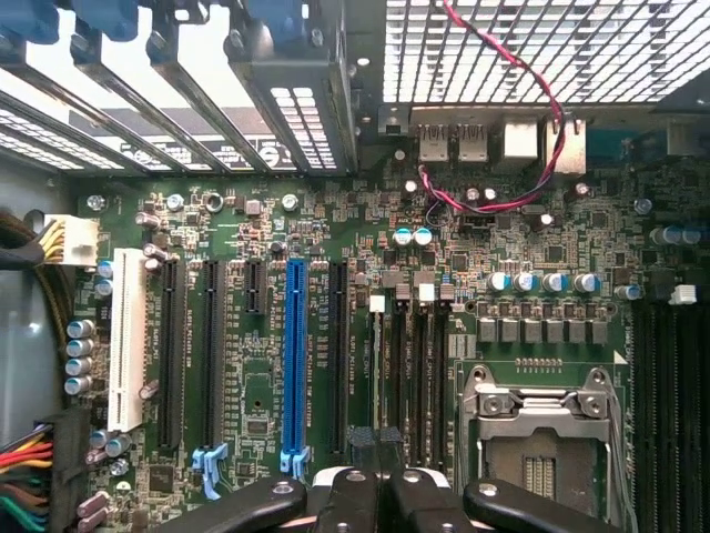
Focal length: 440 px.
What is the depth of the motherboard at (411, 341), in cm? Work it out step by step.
Actual size ≈ 27.0 cm
Edges: (90, 348), (637, 337)
Size in pixels = √((637 − 90)² + (348 − 337)²) = 547 px
Distance = focal length × actual size / size in pixels = 440 × 27.0 / 547 = 21.7 cm
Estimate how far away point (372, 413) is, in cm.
20.8
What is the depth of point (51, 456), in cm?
19.7
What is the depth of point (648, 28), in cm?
12.6
